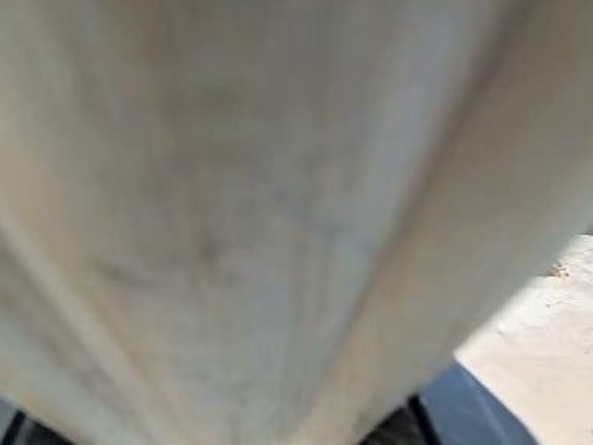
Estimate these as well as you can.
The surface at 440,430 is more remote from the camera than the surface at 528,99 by 2 centimeters.
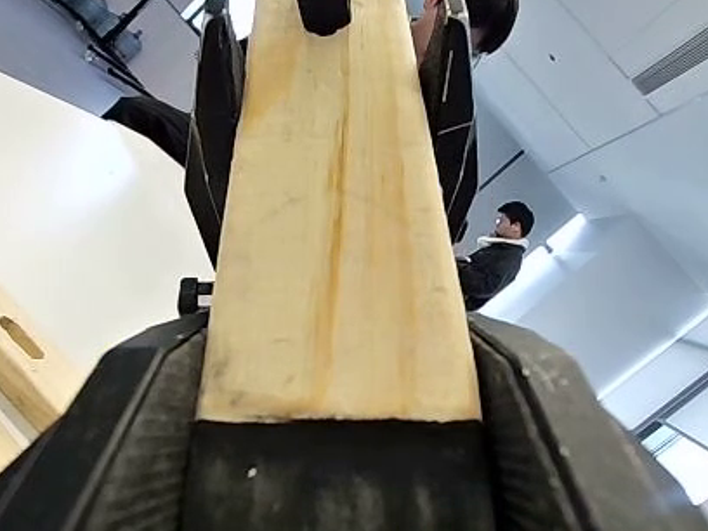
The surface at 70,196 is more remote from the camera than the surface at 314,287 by 47 centimeters.
